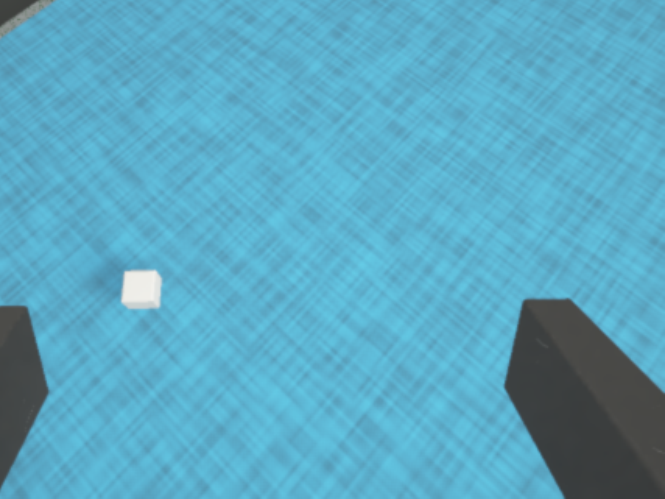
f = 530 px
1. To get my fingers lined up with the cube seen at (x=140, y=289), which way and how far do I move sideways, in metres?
0.079 metres to the left
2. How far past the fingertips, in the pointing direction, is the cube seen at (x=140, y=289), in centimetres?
19.2 centimetres
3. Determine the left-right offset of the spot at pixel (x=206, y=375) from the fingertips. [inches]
1.5 inches to the left
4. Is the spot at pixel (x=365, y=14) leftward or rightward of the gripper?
Right
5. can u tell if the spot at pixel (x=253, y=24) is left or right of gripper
Left
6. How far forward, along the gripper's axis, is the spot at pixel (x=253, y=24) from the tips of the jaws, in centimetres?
38.1 centimetres
